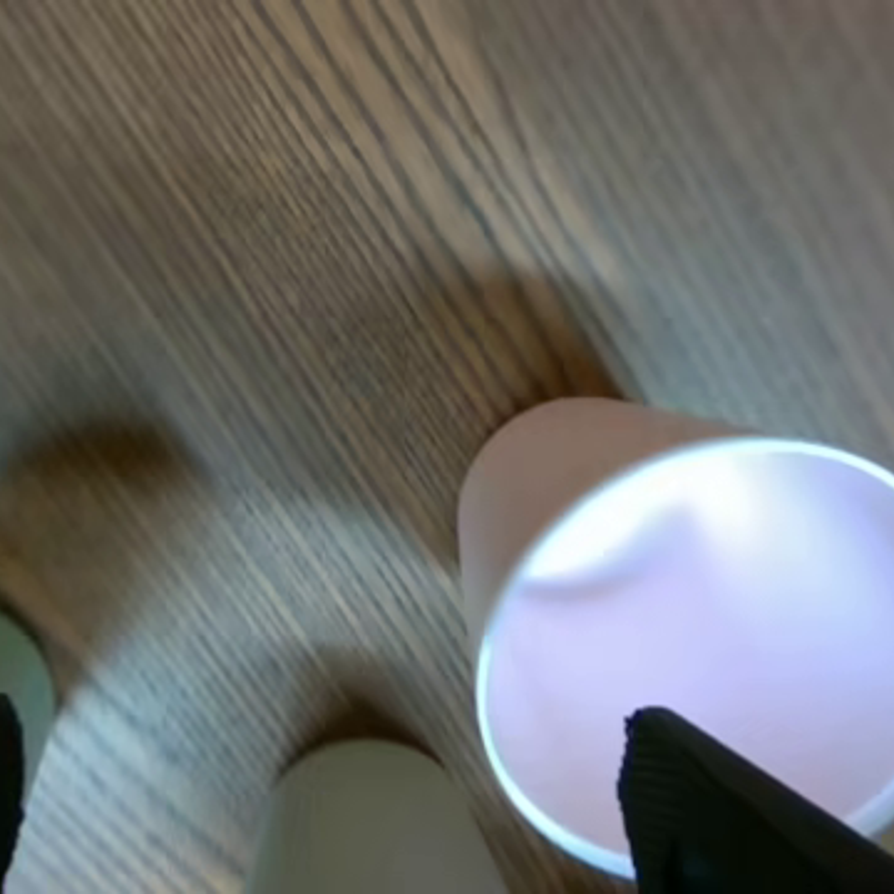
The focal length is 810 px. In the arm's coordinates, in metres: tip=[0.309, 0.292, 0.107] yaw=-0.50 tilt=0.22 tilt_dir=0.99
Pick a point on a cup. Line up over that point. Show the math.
Cup: at (713, 572)
Going straight down, the gripper lands at: (317, 481)
Offset right in the picture ≈ 0.090 m
Offset up in the picture ≈ -0.013 m
Picture right, in the arm's axes = (cos(yaw), sin(yaw)) = (cos(-0.50), sin(-0.50)) = (0.878, -0.479)
Picture up, in the arm's axes = (-sin(yaw), cos(yaw)) = (0.479, 0.878)
Move = offset right · picture right + offset up · picture up = 0.090 · (0.878, -0.479) + (-0.013) · (0.479, 0.878) = (0.073, -0.055) m
Goal = tip + move = (0.309, 0.292) + (0.073, -0.055) = (0.382, 0.237) m
Length of the move = √(0.073² + (-0.055)²) = 0.091 m
Lined up before moving (within 0.02 m)? 0.091 ≥ 0.02, so no
